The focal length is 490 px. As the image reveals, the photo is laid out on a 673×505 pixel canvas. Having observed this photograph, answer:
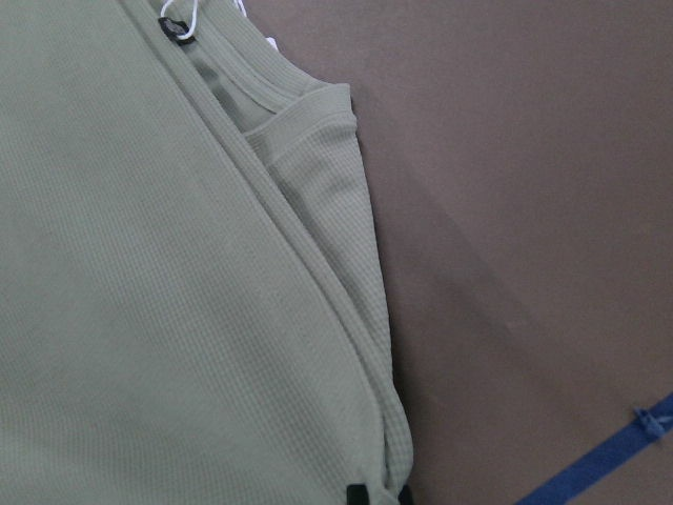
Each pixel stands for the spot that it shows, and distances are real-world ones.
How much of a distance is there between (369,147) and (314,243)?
5.1cm

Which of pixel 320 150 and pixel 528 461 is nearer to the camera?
pixel 528 461

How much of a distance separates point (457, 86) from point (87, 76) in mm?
188

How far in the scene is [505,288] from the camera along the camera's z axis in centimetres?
20.0

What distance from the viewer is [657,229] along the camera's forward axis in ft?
0.635

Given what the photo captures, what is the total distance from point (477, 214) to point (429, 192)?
0.074ft

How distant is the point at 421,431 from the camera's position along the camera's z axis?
0.196m

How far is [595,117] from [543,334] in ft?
0.310

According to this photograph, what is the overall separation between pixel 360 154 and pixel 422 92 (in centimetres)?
4.0

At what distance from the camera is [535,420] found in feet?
0.620

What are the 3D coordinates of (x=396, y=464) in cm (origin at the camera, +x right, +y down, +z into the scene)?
(2.0, 7.2, 16.3)

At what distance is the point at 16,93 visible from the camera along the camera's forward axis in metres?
0.263

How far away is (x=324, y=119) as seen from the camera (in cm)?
22.2

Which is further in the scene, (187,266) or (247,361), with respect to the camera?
(187,266)

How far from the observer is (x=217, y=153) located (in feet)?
0.729

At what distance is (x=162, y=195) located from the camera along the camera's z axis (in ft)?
0.743

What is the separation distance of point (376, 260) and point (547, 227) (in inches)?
2.81

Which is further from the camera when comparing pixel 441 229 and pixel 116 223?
pixel 116 223

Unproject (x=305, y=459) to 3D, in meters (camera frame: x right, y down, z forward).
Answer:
(-0.011, 0.073, 0.171)

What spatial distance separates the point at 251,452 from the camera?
0.587ft

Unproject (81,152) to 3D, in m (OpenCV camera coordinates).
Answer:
(-0.129, -0.050, 0.244)
